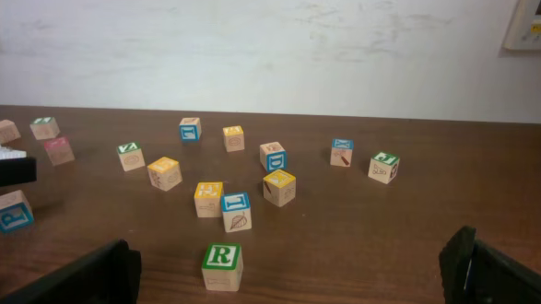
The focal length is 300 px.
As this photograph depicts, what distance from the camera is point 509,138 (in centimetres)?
52.4

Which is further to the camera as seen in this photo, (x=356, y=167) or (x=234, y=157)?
(x=234, y=157)

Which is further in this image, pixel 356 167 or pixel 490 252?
pixel 356 167

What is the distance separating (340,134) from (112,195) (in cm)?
37.8

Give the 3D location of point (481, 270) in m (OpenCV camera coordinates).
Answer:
(0.055, 0.031, 0.076)

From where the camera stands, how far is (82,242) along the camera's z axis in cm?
33.0

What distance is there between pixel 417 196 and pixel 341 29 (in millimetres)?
321

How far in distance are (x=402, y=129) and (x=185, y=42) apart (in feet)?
1.469

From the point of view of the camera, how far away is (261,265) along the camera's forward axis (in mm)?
299

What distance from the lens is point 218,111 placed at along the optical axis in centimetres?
64.8

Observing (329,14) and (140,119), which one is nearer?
(329,14)

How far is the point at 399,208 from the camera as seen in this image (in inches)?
14.46

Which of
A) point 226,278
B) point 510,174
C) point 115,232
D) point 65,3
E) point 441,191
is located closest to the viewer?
point 226,278

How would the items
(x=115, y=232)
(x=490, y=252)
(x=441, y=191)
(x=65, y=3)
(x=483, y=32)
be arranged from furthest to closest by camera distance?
(x=65, y=3), (x=483, y=32), (x=441, y=191), (x=115, y=232), (x=490, y=252)

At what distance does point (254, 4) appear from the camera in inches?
20.84

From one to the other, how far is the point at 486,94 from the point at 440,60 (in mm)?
119

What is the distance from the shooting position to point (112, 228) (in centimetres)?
34.9

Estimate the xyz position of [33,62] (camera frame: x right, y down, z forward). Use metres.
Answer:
(-0.504, -0.191, 0.641)

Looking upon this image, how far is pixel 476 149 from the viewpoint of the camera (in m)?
0.490

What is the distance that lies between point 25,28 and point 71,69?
10.6 centimetres

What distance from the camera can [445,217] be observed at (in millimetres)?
351

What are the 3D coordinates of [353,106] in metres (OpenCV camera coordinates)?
(0.169, -0.093, 0.605)

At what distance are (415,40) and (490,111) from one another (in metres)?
0.219
